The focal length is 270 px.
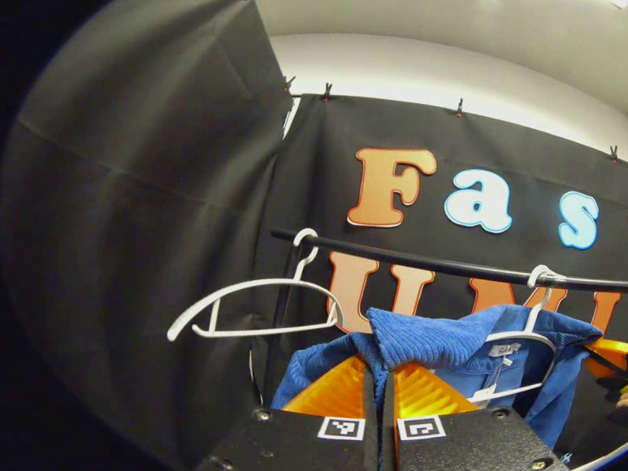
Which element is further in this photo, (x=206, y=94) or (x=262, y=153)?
(x=262, y=153)

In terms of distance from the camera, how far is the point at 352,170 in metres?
0.85

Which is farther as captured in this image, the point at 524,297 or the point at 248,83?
the point at 248,83

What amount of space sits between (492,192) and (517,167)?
166 mm

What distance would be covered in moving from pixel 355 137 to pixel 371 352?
90.9 centimetres

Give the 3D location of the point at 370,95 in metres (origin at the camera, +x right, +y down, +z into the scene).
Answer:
(0.206, -0.688, 0.953)

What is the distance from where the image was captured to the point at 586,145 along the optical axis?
54.5 cm

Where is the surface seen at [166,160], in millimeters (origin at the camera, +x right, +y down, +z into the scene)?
(-358, -183, 510)

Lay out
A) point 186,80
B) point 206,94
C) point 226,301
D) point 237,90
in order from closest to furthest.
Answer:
point 186,80, point 206,94, point 237,90, point 226,301

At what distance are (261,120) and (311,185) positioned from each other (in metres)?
0.34

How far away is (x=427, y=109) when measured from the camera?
0.82 meters

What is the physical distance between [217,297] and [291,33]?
6.739 feet

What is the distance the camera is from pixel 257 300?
85.7 cm

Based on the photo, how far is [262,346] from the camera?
859 mm

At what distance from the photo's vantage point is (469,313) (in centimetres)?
60.4

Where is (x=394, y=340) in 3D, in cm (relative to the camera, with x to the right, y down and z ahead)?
(3.8, 6.2, 11.8)

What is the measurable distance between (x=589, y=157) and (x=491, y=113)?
48.7 centimetres

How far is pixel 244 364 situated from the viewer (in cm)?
81.0

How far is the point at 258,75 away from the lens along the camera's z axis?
720 millimetres

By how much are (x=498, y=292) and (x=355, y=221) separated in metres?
0.50

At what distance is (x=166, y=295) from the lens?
57.0 cm

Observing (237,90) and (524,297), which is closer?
(524,297)

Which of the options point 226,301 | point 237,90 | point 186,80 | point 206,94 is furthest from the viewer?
point 226,301
